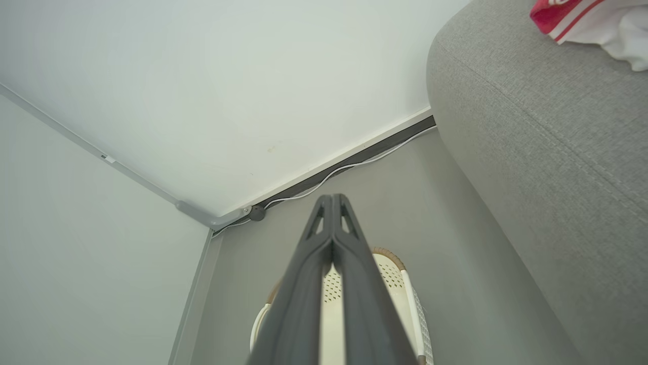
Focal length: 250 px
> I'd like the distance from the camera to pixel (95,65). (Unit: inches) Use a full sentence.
Pixel (95,65) lies at roughly 21 in from the camera.
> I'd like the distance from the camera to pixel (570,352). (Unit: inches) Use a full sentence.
Pixel (570,352) lies at roughly 11 in from the camera.
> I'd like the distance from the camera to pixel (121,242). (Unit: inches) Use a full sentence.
Pixel (121,242) lies at roughly 25 in from the camera.
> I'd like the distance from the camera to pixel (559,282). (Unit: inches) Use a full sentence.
Pixel (559,282) lies at roughly 8 in from the camera.
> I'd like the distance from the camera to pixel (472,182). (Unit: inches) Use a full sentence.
Pixel (472,182) lies at roughly 15 in from the camera.
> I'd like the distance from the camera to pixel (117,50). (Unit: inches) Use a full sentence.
Pixel (117,50) lies at roughly 20 in from the camera.
